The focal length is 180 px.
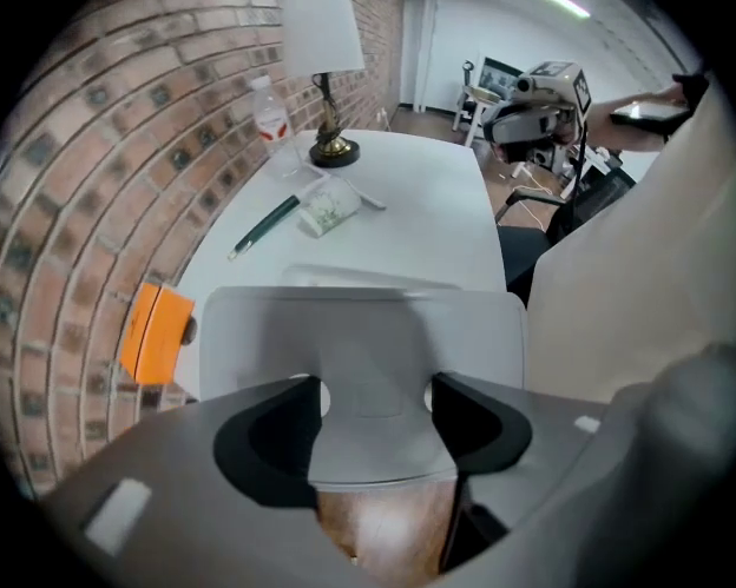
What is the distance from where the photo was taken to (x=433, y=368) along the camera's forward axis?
0.085m

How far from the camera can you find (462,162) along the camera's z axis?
37.9 cm

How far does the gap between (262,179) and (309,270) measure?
319 mm

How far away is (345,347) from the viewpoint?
0.085 metres

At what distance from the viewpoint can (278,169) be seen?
324 millimetres

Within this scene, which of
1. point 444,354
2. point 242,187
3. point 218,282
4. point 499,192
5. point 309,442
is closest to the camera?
point 309,442

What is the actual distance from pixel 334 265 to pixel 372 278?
0.195 feet

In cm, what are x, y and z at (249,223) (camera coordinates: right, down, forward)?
(-23.4, -13.9, 30.0)

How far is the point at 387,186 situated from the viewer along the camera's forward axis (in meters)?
0.327

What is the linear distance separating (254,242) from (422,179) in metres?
0.363

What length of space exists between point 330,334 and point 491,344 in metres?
0.090

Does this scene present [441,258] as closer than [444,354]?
No

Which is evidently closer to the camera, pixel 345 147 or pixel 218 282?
pixel 218 282

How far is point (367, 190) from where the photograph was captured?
1.059 feet

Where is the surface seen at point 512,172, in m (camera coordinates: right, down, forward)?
(1.582, -1.331, 1.385)

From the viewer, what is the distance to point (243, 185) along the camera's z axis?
35.7 centimetres

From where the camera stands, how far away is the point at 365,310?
0.292 feet

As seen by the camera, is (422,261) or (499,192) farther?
(499,192)

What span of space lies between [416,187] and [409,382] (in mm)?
367

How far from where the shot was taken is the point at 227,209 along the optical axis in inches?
12.80

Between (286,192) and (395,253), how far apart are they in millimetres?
275

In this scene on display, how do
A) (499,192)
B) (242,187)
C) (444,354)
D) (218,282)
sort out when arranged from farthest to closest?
(499,192) → (242,187) → (218,282) → (444,354)

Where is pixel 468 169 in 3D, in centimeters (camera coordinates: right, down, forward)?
(26.0, -32.4, 36.5)
